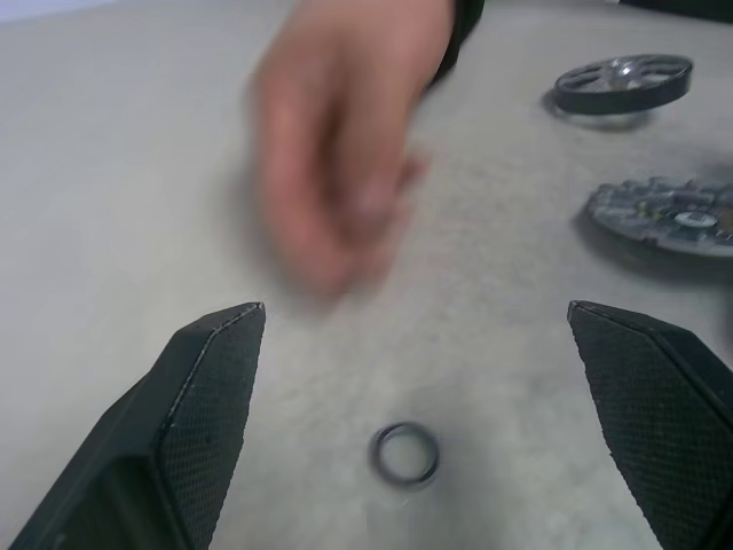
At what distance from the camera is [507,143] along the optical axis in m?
0.226

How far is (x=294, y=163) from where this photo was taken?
0.140 metres

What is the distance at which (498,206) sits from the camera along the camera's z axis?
189mm

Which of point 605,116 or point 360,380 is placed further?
point 605,116

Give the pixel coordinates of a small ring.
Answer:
(406,454)

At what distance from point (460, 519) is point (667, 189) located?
15.2 cm

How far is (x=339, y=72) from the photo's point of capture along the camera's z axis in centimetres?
14.9

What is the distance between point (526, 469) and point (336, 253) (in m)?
0.079

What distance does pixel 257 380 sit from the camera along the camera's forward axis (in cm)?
12.7

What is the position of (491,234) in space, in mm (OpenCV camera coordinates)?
(48, -17, 176)

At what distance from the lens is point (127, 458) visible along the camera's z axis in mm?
55

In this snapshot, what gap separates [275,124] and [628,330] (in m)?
0.114

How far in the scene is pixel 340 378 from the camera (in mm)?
131

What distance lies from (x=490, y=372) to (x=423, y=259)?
4.8 cm

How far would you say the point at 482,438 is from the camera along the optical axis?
117mm

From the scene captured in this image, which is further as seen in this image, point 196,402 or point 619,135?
point 619,135

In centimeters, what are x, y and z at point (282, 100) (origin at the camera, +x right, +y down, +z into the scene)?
(-2.7, -5.7, 14.4)
